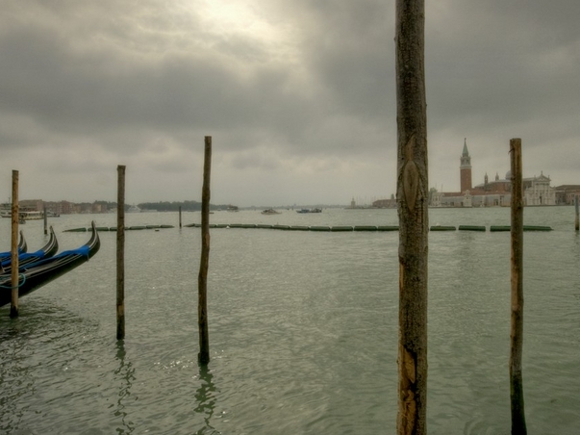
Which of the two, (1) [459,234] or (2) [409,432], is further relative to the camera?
(1) [459,234]

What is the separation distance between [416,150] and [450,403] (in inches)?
160

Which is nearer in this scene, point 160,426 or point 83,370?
point 160,426

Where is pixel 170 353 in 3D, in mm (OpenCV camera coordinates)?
(-2103, 2400, 7407)

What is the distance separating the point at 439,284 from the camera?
45.6ft

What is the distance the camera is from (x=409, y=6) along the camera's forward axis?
2.55 metres

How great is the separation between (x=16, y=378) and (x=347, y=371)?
16.3 feet

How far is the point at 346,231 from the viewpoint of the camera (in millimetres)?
43367

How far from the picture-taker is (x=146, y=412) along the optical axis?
5206mm

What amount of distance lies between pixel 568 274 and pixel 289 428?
46.7ft

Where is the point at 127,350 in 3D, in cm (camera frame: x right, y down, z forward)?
(-294, 241, 759)

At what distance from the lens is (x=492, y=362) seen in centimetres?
660

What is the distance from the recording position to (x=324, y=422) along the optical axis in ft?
16.0

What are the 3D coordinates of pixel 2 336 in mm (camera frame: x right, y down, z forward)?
(-5825, 2403, 8503)

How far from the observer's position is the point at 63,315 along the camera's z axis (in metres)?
10.3

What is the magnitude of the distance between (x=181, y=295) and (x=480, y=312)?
842cm

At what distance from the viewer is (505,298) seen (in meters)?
11.4

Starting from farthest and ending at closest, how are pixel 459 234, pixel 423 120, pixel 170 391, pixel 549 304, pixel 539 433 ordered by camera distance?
1. pixel 459 234
2. pixel 549 304
3. pixel 170 391
4. pixel 539 433
5. pixel 423 120

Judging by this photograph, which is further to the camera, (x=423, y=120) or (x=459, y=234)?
(x=459, y=234)

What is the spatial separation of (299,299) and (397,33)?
33.0ft

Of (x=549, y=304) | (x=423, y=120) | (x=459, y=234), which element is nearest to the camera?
(x=423, y=120)

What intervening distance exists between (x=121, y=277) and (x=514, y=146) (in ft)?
22.7

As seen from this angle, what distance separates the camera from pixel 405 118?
2533 millimetres
